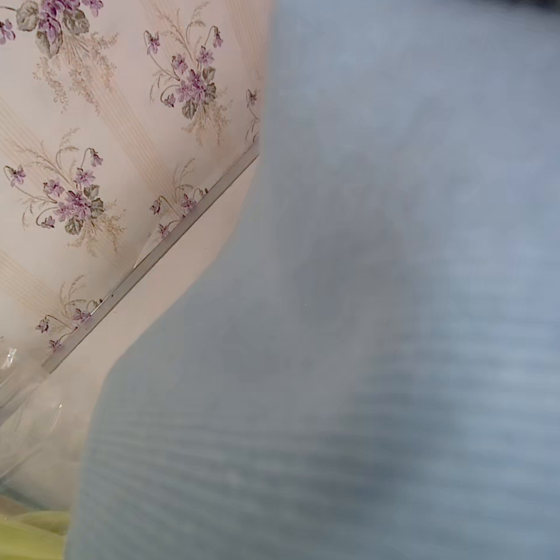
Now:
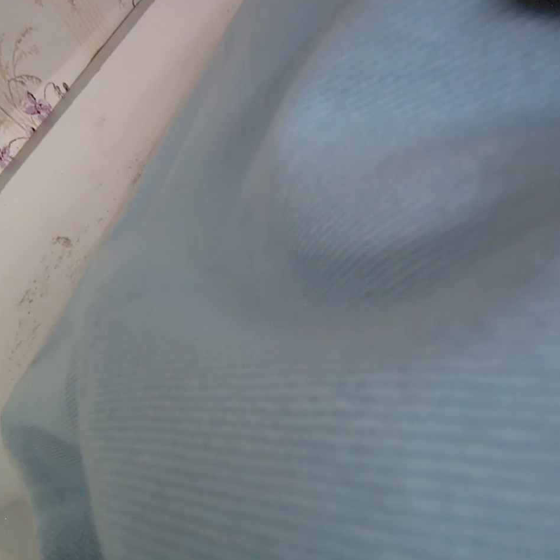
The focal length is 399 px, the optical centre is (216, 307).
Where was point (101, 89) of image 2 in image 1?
[231, 196]
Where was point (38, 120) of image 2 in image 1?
[187, 210]
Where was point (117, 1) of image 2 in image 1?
[243, 139]
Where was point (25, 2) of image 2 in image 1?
[193, 145]
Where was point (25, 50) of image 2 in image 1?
[188, 170]
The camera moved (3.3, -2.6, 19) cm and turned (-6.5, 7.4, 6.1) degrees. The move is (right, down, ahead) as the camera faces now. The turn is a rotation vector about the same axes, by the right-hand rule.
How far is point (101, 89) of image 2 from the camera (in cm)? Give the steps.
In image 1: (231, 196)
Lens distortion: small, but non-square pixels can throw off triangulation
Estimated depth ≈ 36.2 cm
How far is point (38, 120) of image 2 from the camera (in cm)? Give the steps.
In image 1: (187, 210)
Lens distortion: small, but non-square pixels can throw off triangulation
Estimated depth ≈ 39.5 cm
